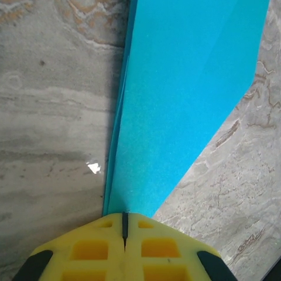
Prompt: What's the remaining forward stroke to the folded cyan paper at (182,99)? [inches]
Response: 1.1

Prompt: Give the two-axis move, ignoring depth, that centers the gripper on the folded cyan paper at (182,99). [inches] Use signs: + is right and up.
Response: +1.0, +1.8

